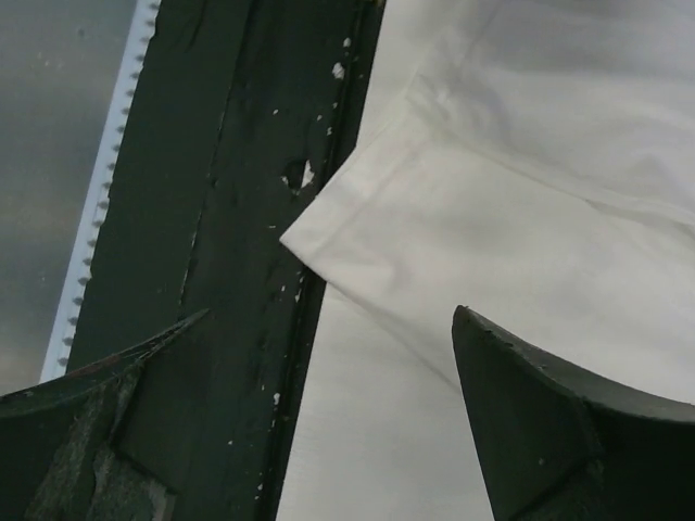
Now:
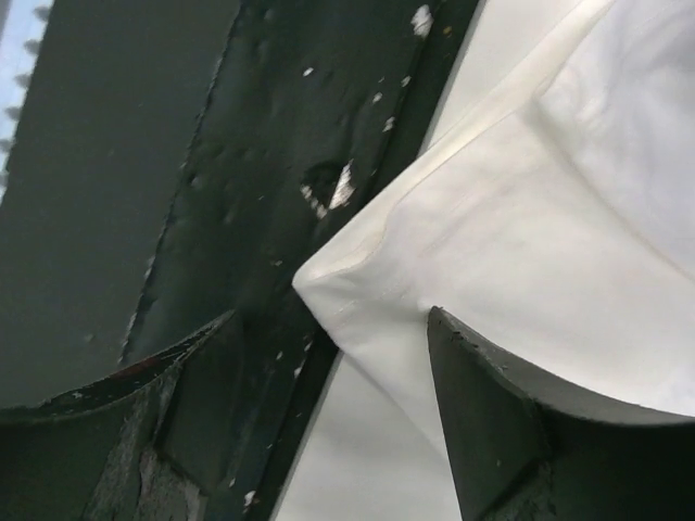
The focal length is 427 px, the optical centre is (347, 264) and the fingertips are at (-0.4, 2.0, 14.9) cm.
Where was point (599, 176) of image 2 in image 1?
[465, 134]
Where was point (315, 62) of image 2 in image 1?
[278, 104]
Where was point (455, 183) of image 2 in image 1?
[379, 158]
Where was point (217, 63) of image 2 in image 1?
[222, 115]
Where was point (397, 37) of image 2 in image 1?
[326, 82]
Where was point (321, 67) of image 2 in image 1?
[283, 107]
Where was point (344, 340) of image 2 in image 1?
[322, 270]
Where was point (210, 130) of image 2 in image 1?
[222, 153]
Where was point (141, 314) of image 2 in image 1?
[191, 270]
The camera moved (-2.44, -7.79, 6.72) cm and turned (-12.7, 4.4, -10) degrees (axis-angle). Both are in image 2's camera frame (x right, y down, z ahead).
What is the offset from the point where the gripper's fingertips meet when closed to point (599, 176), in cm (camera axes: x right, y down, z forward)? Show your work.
Same point in image 1: (465, 134)
Lens distortion: small
With the camera's turn undone = (465, 134) rotated by (12.7, -4.4, 10) degrees = (470, 48)
Disparity in x = 470 - 599 = -129 px
Pixels from centre = 470 - 347 = 123 px
Depth = (focal length * move right - pixels from centre * move ahead) / disparity = (427 * (-2.44) - 123 * 6.72) / (-129) = (-1041.88 - 826.56) / (-129) = -1868.44 / (-129) = 14.5 cm
Right of the camera = (x - centre x) * depth / focal length = (599 - 347) * 14.5 / 427 = 8.6 cm
Down from the camera = (y - centre y) * depth / focal length = (176 - 264) * 14.5 / 427 = -3.0 cm
Offset = (right, down, depth) - fingertips = (8.6, -3.0, 14.5) - (-0.4, 2.0, 14.9) = (9.0, -5.0, -0.4) cm
Between the fingers? no
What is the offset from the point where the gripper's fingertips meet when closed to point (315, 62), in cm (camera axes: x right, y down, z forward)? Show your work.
Same point in image 1: (278, 104)
Lens distortion: small
With the camera's turn undone = (278, 104) rotated by (12.7, -4.4, 10) degrees = (275, -33)
Disparity in y = -33 - 62 = -95 px
Pixels from centre = -33 - 264 = -297 px
Depth = (focal length * move down - pixels from centre * move ahead) / disparity = (427 * (-7.79) - (-297) * 6.72) / (-95) = (-3326.33 - (-1995.84)) / (-95) = -1330.49 / (-95) = 14.0 cm
Right of the camera = (x - centre x) * depth / focal length = (315 - 347) * 14.0 / 427 = -1.0 cm
Down from the camera = (y - centre y) * depth / focal length = (62 - 264) * 14.0 / 427 = -6.6 cm
Offset = (right, down, depth) - fingertips = (-1.0, -6.6, 14.0) - (-0.4, 2.0, 14.9) = (-0.6, -8.6, -0.9) cm
Between the fingers? no
